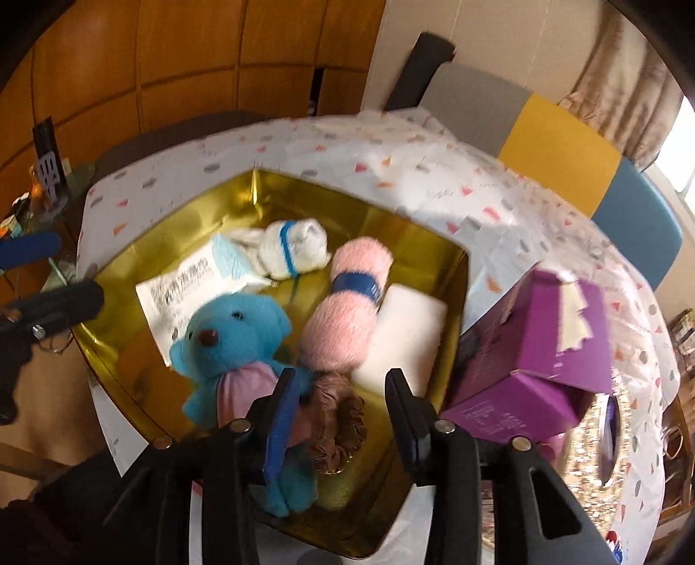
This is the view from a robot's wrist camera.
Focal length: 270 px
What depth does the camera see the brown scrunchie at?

6.3 in

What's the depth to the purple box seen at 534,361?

3.8 in

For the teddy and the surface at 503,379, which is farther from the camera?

the teddy

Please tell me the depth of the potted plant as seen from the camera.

I can't find the potted plant in this picture.

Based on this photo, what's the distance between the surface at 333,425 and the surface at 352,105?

62.1 in

